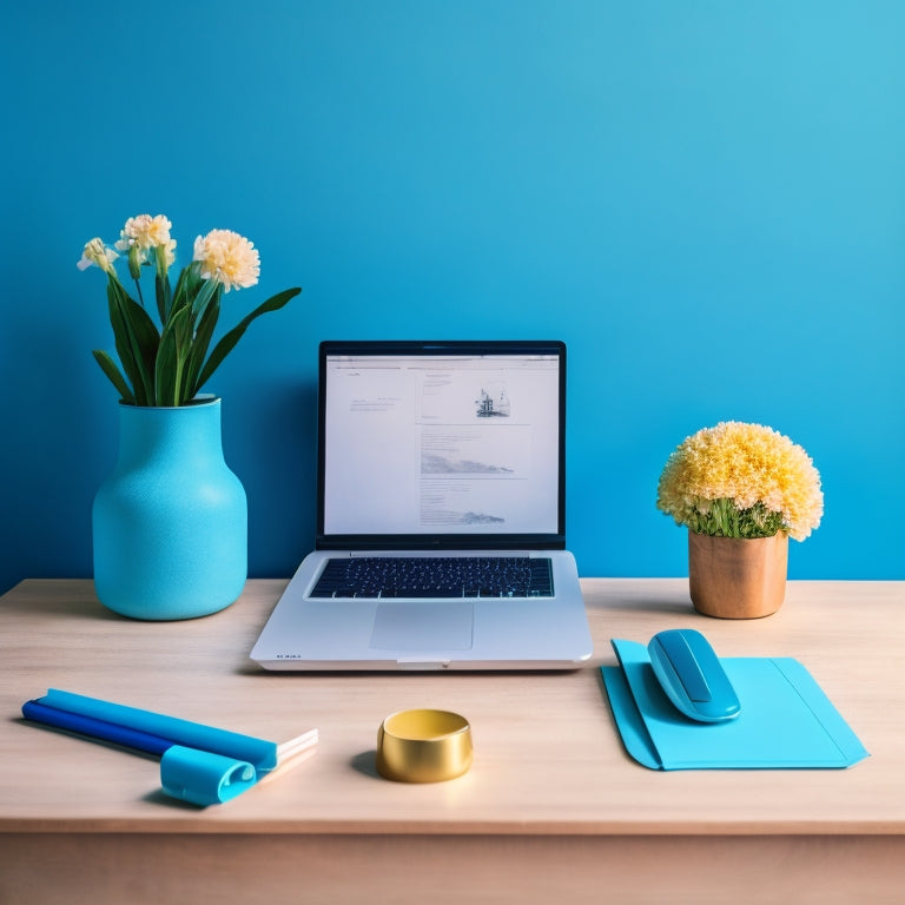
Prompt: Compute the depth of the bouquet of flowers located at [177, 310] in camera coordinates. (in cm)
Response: 158.0 centimeters

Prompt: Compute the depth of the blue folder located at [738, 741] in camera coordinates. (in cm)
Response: 132.7 centimeters

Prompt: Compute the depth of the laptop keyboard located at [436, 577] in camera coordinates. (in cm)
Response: 164.4 centimeters

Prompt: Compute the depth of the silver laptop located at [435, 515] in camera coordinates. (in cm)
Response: 172.1 centimeters

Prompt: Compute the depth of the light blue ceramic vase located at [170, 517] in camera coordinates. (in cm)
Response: 157.0 centimeters

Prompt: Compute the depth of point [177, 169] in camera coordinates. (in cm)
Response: 173.8 centimeters

